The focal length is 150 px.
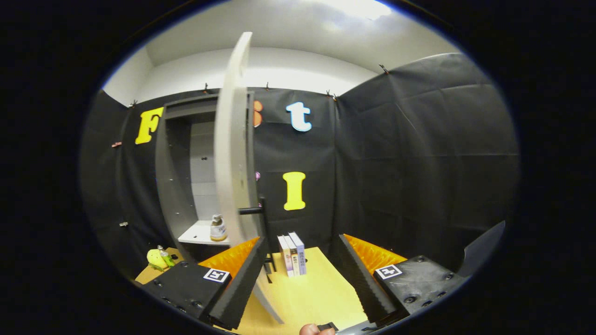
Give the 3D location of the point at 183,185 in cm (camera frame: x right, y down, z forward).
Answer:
(-60.5, 7.2, 61.2)

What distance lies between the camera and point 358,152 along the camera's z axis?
3.263ft

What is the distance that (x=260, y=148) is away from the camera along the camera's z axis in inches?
37.89

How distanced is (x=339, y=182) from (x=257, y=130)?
0.74m

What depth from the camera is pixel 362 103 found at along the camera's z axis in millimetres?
904

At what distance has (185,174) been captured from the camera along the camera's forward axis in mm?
638

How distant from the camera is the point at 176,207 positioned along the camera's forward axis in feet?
1.66

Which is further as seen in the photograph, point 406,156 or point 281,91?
point 281,91

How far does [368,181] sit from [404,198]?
290 millimetres

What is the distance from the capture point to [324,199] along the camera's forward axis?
1124mm

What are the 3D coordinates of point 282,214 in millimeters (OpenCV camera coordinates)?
(-132, 324, 1021)

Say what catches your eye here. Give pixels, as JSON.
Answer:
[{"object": "small bottle", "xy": [217, 228]}, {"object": "cabinet door", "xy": [231, 153]}]

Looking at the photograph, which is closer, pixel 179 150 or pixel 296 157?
pixel 179 150

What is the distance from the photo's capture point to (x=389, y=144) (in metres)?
0.78

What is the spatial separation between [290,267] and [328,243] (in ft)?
2.10

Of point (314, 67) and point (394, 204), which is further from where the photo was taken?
point (314, 67)

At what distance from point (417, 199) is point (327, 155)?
2.366ft

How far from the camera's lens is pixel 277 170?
3.286 ft
